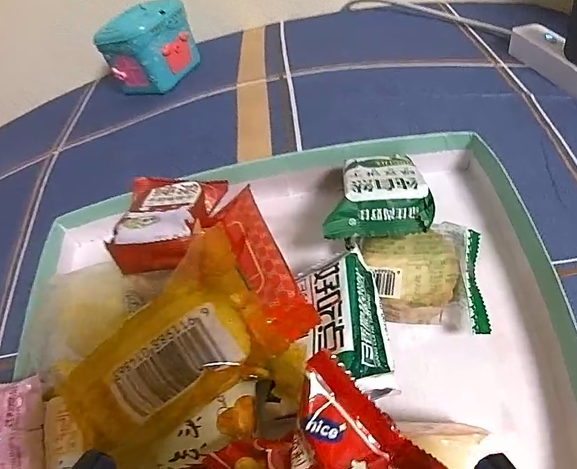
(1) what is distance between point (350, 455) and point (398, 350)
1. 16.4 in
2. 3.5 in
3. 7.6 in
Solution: 2
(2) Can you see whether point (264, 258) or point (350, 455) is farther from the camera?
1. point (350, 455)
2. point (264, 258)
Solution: 2
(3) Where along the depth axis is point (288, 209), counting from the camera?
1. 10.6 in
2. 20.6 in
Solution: 1
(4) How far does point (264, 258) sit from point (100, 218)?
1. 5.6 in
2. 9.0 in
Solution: 1
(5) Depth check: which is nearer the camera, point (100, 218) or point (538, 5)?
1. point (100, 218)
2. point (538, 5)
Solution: 1
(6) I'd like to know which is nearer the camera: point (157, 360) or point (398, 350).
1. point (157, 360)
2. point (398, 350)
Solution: 1
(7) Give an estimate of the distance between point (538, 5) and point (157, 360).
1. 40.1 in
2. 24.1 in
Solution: 2
